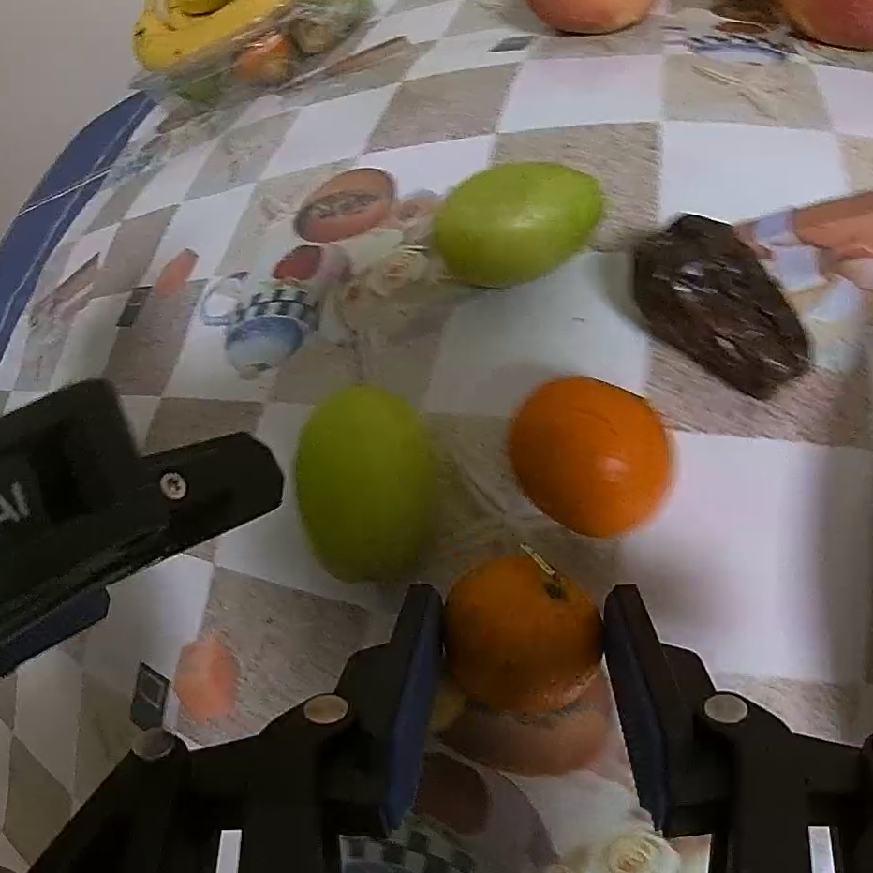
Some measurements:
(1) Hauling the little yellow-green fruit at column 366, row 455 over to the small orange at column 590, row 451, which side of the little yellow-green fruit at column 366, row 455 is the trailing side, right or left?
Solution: left
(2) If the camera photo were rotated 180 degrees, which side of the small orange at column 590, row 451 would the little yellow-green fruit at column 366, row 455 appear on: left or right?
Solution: right
